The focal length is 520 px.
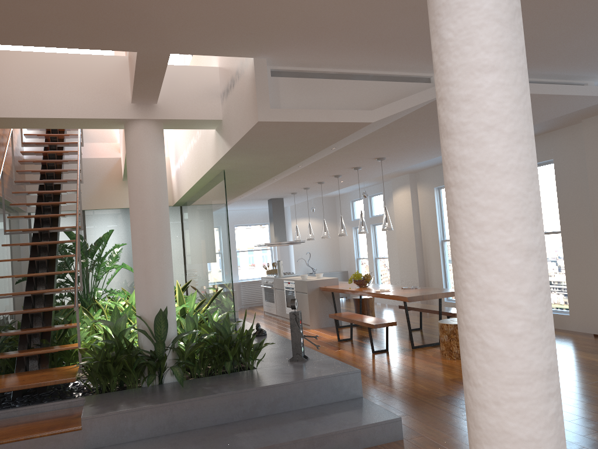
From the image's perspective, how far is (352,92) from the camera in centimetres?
393

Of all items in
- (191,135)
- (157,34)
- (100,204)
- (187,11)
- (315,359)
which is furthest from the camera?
(100,204)

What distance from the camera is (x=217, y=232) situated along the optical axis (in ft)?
19.3

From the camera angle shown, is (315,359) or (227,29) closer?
(227,29)

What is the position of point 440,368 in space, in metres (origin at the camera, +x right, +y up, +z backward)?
(1.51, -1.53, -5.53)

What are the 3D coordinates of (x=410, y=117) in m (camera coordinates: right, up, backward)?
(1.05, 1.00, -4.84)

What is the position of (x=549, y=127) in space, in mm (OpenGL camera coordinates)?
(3291, 1268, -6795)

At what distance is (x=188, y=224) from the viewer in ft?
26.4

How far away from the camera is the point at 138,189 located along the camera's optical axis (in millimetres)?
4342

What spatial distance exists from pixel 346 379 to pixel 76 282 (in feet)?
8.04

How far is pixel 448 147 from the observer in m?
0.61

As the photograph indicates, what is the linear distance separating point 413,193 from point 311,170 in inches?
133

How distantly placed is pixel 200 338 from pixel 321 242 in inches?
367

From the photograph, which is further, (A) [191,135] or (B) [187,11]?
(A) [191,135]

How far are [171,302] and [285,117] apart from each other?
74.6 inches

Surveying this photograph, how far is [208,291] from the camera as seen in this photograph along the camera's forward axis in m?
6.69

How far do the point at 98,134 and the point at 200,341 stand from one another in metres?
5.20

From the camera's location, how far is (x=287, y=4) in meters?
2.82

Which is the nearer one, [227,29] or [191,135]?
[227,29]

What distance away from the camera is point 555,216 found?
7244mm

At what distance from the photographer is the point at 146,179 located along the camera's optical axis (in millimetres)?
4352

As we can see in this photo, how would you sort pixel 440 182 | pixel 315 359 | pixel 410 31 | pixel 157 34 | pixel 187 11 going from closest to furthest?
1. pixel 187 11
2. pixel 157 34
3. pixel 410 31
4. pixel 315 359
5. pixel 440 182

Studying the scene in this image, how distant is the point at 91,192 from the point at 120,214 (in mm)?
555
